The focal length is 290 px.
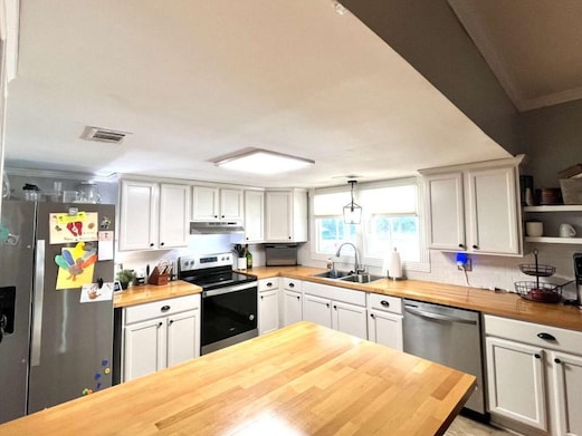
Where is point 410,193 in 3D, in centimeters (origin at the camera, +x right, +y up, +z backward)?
(141, 30, -345)

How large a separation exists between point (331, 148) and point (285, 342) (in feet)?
4.25

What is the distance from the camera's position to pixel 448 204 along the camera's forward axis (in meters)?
2.80

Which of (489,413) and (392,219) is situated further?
(392,219)

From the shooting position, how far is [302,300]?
3.77 meters

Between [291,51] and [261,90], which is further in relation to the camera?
[261,90]

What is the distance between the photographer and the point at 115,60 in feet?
2.97

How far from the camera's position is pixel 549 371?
6.89ft

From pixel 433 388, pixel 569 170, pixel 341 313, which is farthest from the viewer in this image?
pixel 341 313

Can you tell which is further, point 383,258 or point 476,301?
point 383,258

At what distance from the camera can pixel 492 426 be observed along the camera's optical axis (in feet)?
7.80

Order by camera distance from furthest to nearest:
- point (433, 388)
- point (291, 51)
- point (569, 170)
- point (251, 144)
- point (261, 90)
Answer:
point (569, 170), point (251, 144), point (433, 388), point (261, 90), point (291, 51)

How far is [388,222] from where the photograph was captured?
3698 mm

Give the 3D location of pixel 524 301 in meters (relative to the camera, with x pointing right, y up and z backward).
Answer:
(1.92, -0.68, -2.46)

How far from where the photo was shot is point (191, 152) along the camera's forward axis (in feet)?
6.81

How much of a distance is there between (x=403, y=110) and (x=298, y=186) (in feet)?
9.92

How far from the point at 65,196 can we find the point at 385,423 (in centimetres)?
295

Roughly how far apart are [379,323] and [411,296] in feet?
1.56

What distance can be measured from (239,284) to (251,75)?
2.88 metres

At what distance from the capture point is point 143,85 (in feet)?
3.53

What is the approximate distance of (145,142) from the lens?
5.95ft

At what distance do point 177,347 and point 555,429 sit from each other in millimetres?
3075

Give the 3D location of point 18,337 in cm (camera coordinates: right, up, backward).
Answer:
(-188, -82, -203)
